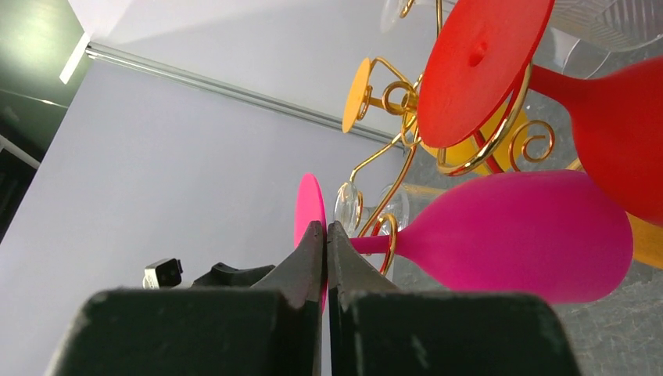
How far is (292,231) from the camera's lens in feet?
3.115

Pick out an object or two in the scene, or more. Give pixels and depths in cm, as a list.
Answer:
- pink bowl [516, 236]: 14.8 cm

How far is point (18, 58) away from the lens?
149.3 centimetres

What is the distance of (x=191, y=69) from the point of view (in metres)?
0.937

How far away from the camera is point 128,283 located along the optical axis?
0.798 m

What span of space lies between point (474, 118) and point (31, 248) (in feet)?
3.221

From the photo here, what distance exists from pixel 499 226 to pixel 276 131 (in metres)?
0.911

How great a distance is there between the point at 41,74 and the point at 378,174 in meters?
1.680

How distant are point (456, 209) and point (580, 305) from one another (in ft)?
1.222

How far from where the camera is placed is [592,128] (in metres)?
0.139

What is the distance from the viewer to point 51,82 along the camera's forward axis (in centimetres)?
163.8

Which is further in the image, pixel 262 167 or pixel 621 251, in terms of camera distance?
pixel 262 167

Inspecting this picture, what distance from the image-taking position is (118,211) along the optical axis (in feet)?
2.720

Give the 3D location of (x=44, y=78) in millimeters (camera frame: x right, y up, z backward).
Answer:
(-1375, 532, -1617)

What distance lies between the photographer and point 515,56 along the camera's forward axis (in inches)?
3.84

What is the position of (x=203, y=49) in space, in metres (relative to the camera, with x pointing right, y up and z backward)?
(-0.322, 0.355, -0.857)

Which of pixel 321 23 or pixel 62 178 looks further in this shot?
pixel 62 178

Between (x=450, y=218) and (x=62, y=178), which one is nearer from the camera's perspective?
(x=450, y=218)
